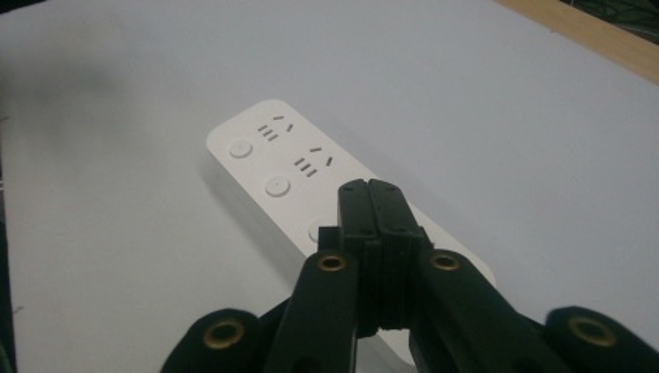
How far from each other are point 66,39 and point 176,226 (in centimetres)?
29.9

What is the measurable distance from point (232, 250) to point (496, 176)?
0.640 ft

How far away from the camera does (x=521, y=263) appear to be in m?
0.210

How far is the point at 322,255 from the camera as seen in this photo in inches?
2.87

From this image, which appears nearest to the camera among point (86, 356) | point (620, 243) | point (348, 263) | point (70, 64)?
point (348, 263)

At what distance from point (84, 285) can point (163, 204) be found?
2.67 inches

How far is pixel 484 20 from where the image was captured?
1.204 feet

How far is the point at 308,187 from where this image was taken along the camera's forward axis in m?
0.209

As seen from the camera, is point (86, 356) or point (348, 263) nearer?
point (348, 263)

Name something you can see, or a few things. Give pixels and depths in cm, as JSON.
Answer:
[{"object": "power strip", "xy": [311, 187], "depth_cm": 20.9}]

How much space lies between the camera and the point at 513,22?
1.193 ft

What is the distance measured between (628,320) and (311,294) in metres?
0.222

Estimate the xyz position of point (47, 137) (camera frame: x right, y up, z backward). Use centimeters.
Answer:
(-23.9, 4.1, -28.4)

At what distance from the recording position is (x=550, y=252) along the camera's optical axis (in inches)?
8.40

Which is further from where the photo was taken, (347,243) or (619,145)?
(619,145)

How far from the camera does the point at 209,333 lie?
5.6 centimetres

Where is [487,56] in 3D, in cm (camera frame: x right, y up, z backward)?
(15.6, 12.8, -33.1)

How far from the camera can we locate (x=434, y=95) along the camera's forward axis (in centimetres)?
30.0
